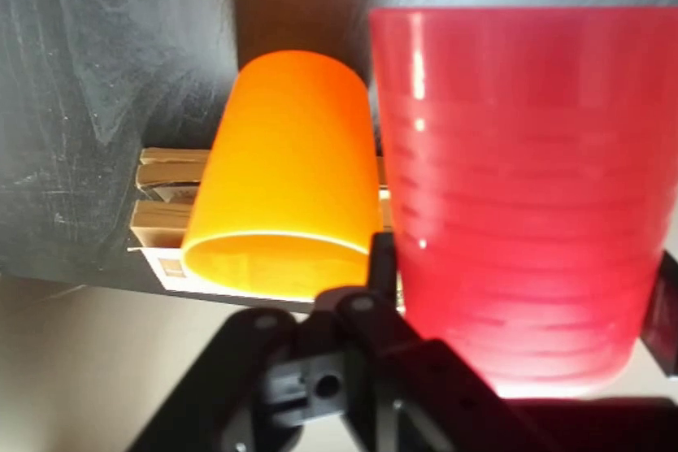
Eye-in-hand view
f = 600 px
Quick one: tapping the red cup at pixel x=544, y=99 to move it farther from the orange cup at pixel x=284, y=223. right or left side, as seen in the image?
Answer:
Left.
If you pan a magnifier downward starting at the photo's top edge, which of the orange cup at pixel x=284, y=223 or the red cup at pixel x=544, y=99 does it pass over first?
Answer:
The red cup.
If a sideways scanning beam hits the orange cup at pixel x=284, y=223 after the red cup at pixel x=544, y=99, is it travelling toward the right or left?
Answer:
Left.
